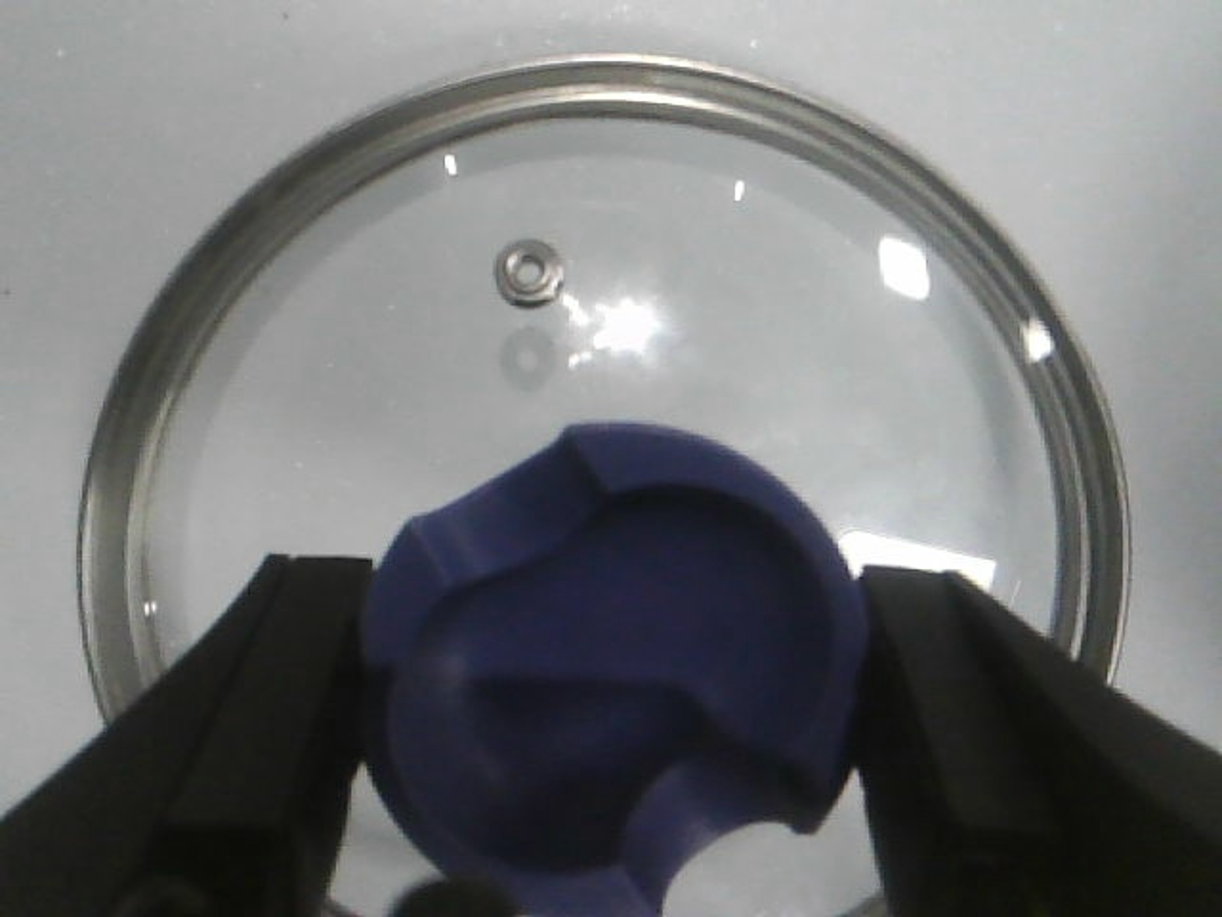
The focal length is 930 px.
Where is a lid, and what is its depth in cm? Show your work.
Location: (524, 253)
Opposite edges: (109, 396), (1081, 355)
Size in pixels = sqrt((1081 - 109)^2 + (396 - 355)^2) = 973 px
True size ≈ 17.5 cm
Distance = focal length * true size / size in pixels = 930 * 17.5 / 973 = 16.7 cm
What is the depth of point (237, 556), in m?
0.175
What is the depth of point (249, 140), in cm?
16.4
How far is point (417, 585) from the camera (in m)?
0.095
